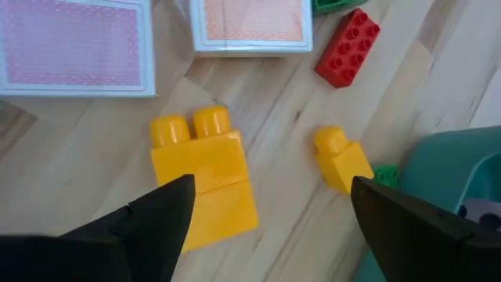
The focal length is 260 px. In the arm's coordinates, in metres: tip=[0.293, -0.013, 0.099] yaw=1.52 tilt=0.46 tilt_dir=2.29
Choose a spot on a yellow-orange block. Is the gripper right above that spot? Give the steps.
Yellow-orange block: at (205, 176)
Spot straight below the gripper: (228, 163)
Error right in the image ≈ -0.017 m
Error up in the image ≈ -0.009 m
Image right, in the arm's axes = (cos(yaw), sin(yaw)) = (cos(1.52), sin(1.52)) = (0.051, 0.999)
Image up, in the arm's axes = (-sin(yaw), cos(yaw)) = (-0.999, 0.051)
Move = error right * image right + error up * image up = -0.017 * (0.051, 0.999) + (-0.009) * (-0.999, 0.051) = (0.008, -0.017) m
Target = tip + move = (0.293, -0.013) + (0.008, -0.017) = (0.301, -0.030) m
Length of the move = sqrt(0.008^2 + (-0.017)^2) = 0.019 m
Lined up (within 0.02 m)? 0.019 < 0.02, so yes
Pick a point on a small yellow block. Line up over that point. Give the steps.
Small yellow block: at (343, 160)
Spot straight below the gripper: (228, 163)
Error right in the image ≈ 0.100 m
Error up in the image ≈ -0.001 m
Image right, in the arm's axes = (cos(yaw), sin(yaw)) = (cos(1.52), sin(1.52)) = (0.051, 0.999)
Image up, in the arm's axes = (-sin(yaw), cos(yaw)) = (-0.999, 0.051)
Move = error right * image right + error up * image up = 0.100 * (0.051, 0.999) + (-0.001) * (-0.999, 0.051) = (0.006, 0.100) m
Target = tip + move = (0.293, -0.013) + (0.006, 0.100) = (0.299, 0.087) m
Length of the move = sqrt(0.006^2 + 0.100^2) = 0.100 m
Lined up before the move (within 0.02 m)? 0.100 >= 0.02, so no
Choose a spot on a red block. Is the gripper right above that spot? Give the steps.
Red block: at (349, 47)
Spot straight below the gripper: (228, 163)
Error right in the image ≈ 0.112 m
Error up in the image ≈ 0.097 m
Image right, in the arm's axes = (cos(yaw), sin(yaw)) = (cos(1.52), sin(1.52)) = (0.051, 0.999)
Image up, in the arm's axes = (-sin(yaw), cos(yaw)) = (-0.999, 0.051)
Move = error right * image right + error up * image up = 0.112 * (0.051, 0.999) + 0.097 * (-0.999, 0.051) = (-0.091, 0.117) m
Target = tip + move = (0.293, -0.013) + (-0.091, 0.117) = (0.202, 0.104) m
Length of the move = sqrt((-0.091)^2 + 0.117^2) = 0.148 m
Lined up (within 0.02 m)? 0.148 >= 0.02, so no
